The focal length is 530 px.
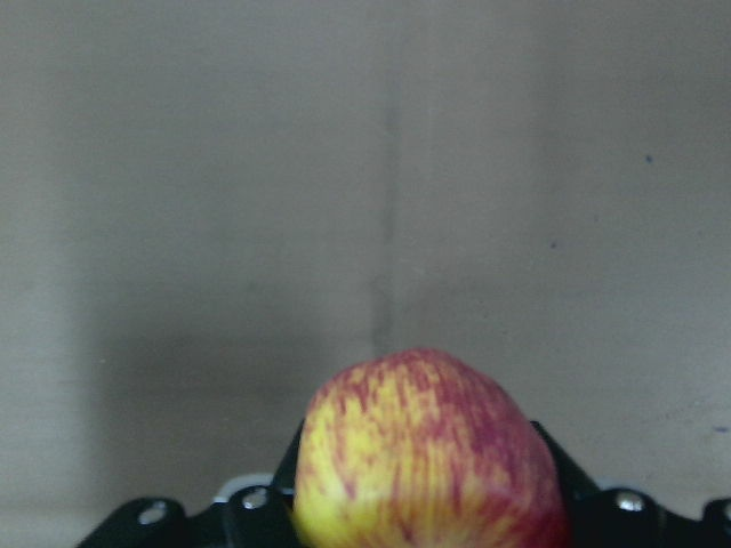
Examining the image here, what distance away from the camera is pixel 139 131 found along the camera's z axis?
0.176m

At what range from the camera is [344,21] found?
0.177 m

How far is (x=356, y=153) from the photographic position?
18.1 centimetres

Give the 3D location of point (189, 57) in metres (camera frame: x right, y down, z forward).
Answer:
(-0.060, -0.071, 0.175)

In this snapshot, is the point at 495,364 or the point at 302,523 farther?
the point at 495,364

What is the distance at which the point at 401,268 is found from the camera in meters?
0.185

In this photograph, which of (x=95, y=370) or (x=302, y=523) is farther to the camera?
(x=95, y=370)

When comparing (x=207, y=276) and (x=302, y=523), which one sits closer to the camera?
(x=302, y=523)

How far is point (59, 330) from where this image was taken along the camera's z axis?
0.179 metres

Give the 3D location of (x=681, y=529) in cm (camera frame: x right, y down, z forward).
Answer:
(5.9, 4.9, 9.9)

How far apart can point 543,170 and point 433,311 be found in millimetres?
63

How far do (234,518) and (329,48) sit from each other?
14.5 centimetres

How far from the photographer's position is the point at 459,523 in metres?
0.107

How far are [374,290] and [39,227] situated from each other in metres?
0.114

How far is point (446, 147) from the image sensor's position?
0.183m

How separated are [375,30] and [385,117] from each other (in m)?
0.029

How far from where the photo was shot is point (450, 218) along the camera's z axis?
18.5 centimetres

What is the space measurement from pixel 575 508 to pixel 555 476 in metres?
0.010

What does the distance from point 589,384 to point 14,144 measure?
0.707ft

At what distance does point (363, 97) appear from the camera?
7.08 inches

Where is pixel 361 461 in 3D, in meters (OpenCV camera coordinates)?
(-0.002, 0.040, 0.111)
